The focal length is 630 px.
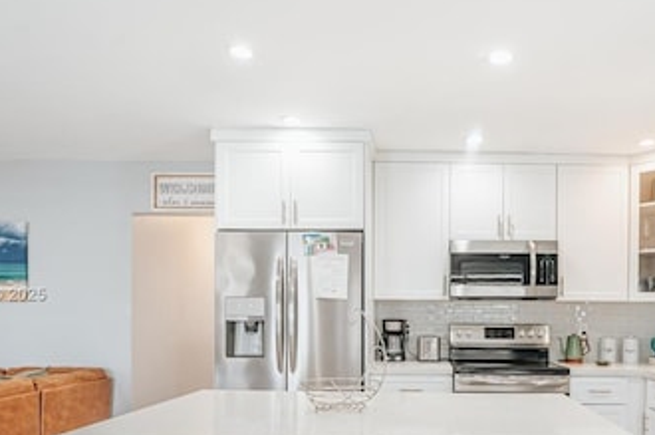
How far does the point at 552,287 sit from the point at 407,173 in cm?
130

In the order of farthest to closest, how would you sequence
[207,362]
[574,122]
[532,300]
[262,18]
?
[207,362]
[532,300]
[574,122]
[262,18]

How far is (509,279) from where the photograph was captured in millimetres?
4213

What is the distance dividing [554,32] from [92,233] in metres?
3.99

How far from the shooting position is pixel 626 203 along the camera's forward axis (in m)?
4.31

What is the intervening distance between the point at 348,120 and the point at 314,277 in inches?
38.6

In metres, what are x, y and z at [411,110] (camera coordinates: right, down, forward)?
(0.49, -0.59, 3.62)

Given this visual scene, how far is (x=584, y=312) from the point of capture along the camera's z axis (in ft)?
14.7

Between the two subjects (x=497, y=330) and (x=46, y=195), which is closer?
(x=497, y=330)

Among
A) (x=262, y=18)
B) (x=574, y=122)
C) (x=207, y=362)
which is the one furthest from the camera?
(x=207, y=362)

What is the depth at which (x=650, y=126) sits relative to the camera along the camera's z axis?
144 inches

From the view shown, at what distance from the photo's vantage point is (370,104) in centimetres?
356

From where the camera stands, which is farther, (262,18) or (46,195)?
(46,195)

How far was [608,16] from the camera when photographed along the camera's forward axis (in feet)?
7.69

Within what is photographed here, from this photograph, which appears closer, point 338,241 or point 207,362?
point 338,241

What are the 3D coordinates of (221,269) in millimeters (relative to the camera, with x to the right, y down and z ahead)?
(-647, 338, 4093)

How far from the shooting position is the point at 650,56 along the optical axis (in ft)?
8.78

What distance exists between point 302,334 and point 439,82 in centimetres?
175

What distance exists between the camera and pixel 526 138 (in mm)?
4058

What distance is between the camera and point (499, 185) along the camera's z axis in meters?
4.42

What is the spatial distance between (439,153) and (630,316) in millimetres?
1891

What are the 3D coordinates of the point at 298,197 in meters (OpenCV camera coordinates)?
(-0.16, -0.11, 4.11)

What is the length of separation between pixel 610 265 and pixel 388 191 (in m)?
1.68
